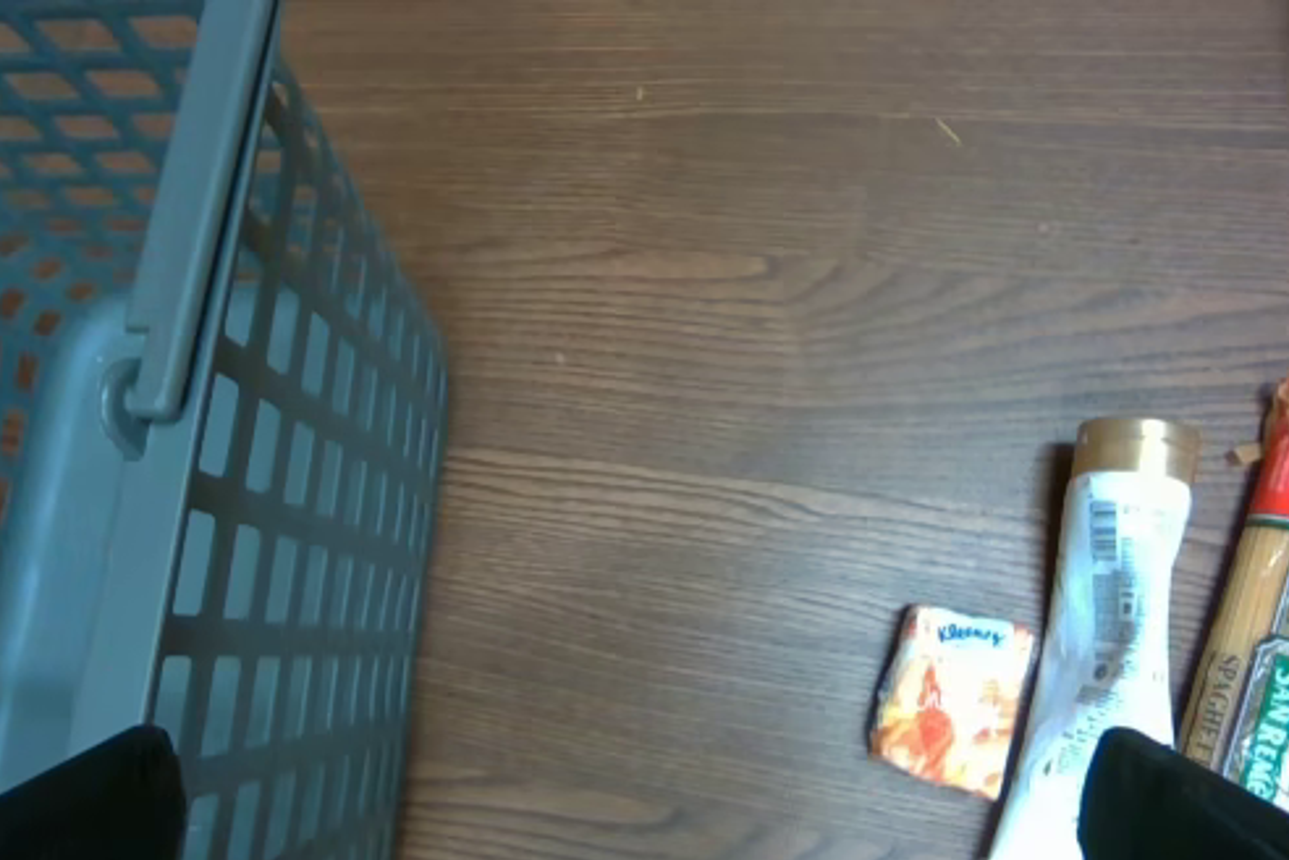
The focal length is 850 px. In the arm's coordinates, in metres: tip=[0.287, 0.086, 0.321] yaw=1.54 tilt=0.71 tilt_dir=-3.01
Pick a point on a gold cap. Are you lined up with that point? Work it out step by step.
Gold cap: at (1125, 444)
Going straight down, the gripper lands at: (708, 705)
Gap right in the image ≈ 0.183 m
Gap up in the image ≈ 0.112 m
Image right, in the arm's axes = (cos(yaw), sin(yaw)) = (cos(1.54), sin(1.54)) = (0.031, 1.000)
Image up, in the arm's axes = (-sin(yaw), cos(yaw)) = (-1.000, 0.031)
Move = gap right × image right + gap up × image up = 0.183 × (0.031, 1.000) + 0.112 × (-1.000, 0.031) = (-0.106, 0.186) m
Goal = tip + move = (0.287, 0.086) + (-0.106, 0.186) = (0.181, 0.272) m
Length of the move = √((-0.106)² + 0.186²) = 0.214 m
Lined up (within 0.02 m)? 0.214 ≥ 0.02, so no
